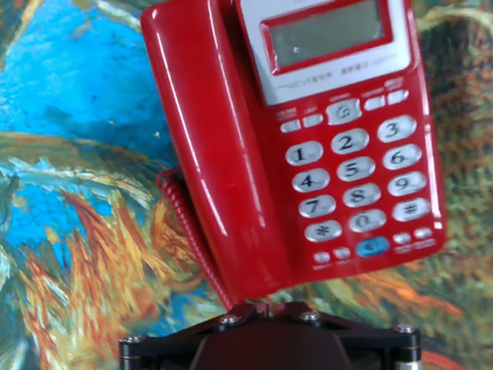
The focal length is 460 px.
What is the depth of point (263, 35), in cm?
27.8
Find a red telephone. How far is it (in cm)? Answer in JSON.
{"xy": [291, 75], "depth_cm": 28.5}
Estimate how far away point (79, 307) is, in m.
0.36
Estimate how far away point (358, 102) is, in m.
0.29
